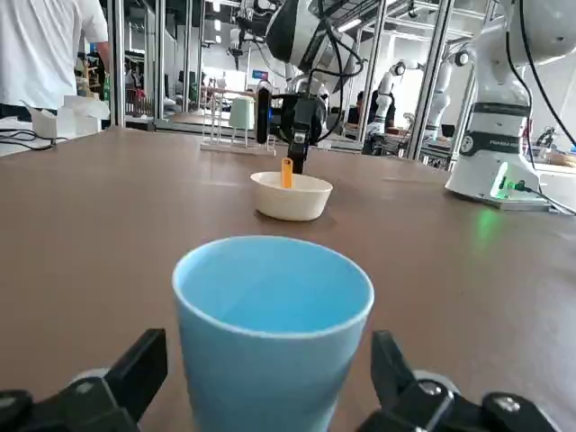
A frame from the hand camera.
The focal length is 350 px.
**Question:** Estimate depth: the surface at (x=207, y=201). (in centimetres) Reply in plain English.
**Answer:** Relative to the camera, the surface at (x=207, y=201) sits at a depth of 52.6 cm.

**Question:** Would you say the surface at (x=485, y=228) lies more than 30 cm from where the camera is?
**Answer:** yep

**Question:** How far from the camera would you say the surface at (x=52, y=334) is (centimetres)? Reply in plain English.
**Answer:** The distance between the lens and the surface at (x=52, y=334) is 21.1 cm.

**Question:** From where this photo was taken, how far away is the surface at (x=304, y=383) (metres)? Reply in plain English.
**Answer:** The range from the camera to the surface at (x=304, y=383) is 0.115 m.

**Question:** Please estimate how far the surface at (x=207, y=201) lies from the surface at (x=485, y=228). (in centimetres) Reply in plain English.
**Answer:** The distance of the surface at (x=207, y=201) from the surface at (x=485, y=228) is about 45.2 cm.

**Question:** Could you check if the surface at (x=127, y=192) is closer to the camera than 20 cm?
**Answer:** nope

